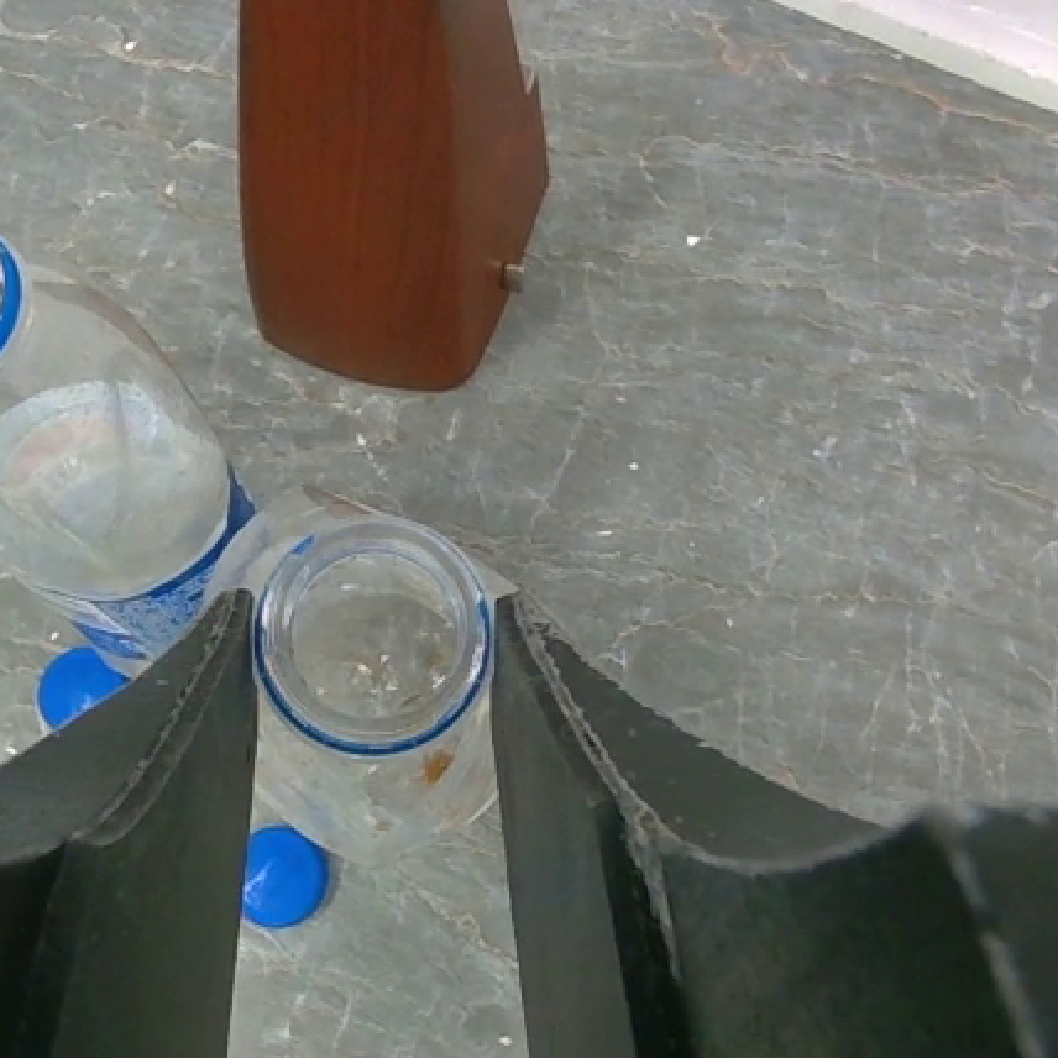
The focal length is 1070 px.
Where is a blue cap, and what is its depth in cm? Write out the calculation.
Pixel: (287, 863)
Edges: (285, 826), (285, 925)
Size in pixels = 925 - 826 = 99 px
Physical size ≈ 2.9 cm
Distance = focal length · physical size / size in pixels = 1070 · 2.9 / 99 = 31.3 cm
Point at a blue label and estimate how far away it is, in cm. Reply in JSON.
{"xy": [134, 624], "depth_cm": 24.5}
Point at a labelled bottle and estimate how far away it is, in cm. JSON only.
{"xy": [33, 431], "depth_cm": 17.5}
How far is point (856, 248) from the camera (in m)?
0.403
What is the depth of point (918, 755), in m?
0.336
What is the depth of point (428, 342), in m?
0.365
